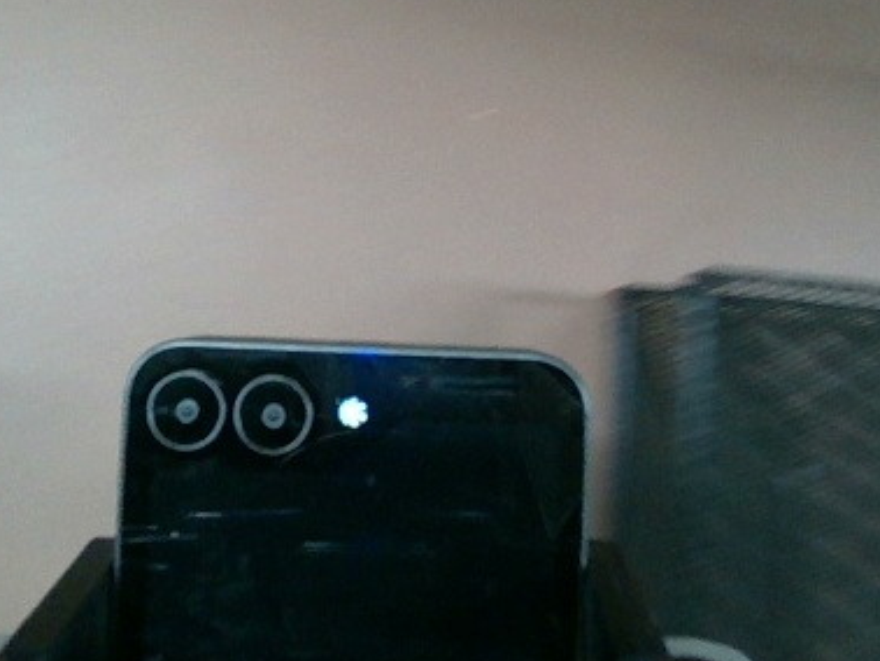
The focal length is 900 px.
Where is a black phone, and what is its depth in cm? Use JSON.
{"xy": [350, 559], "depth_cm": 13.6}
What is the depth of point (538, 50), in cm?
34.1
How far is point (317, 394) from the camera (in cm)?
13.8
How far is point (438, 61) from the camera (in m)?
0.334
